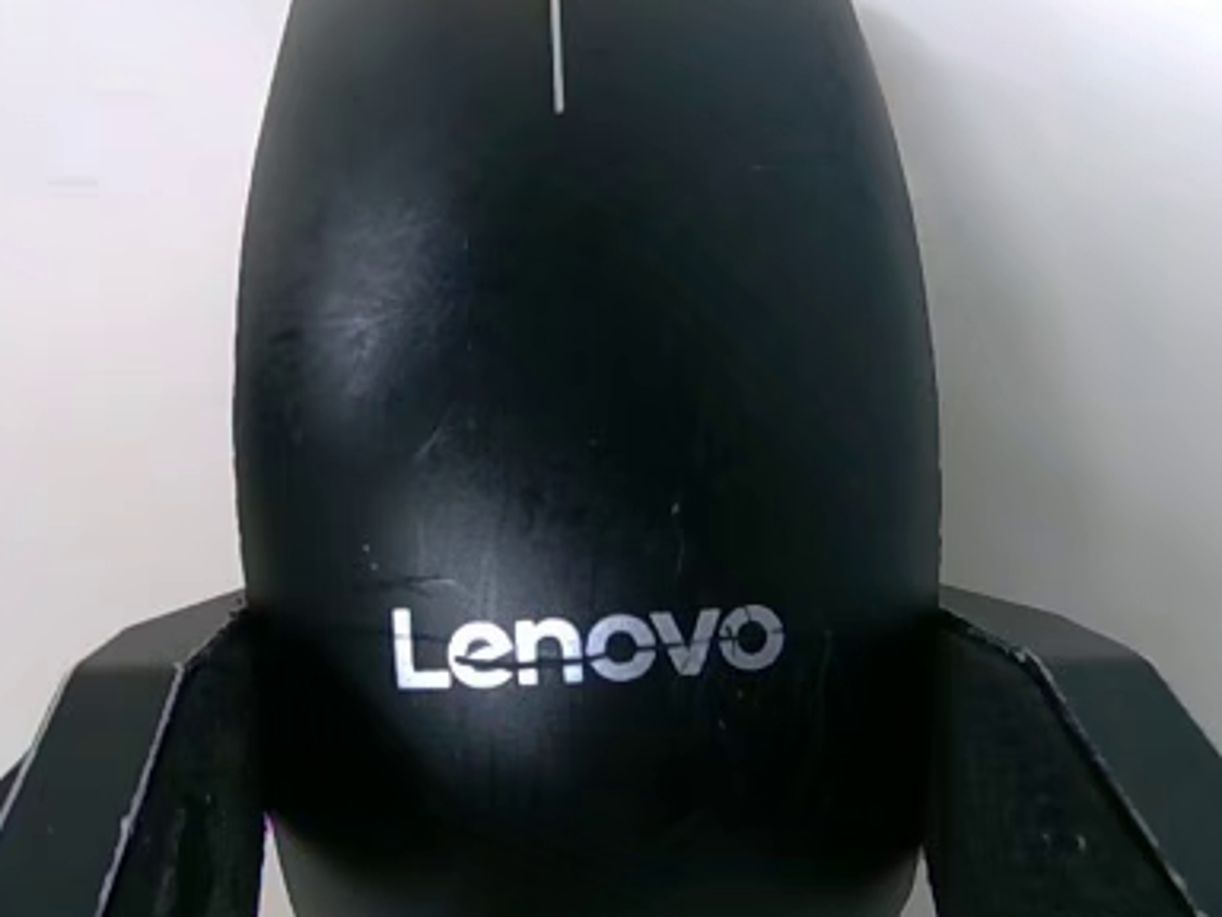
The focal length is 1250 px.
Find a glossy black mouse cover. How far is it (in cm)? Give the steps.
Location: (587, 377)
Endpoints: (240, 463), (937, 463)
Size in pixels = 937 − 240 = 697 px
Actual size ≈ 5.0 cm
Depth = focal length × actual size ÷ size in pixels = 1250 × 5.0 ÷ 697 = 9.0 cm
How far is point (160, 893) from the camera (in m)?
0.065
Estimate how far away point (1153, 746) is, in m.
0.064
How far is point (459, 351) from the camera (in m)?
0.084
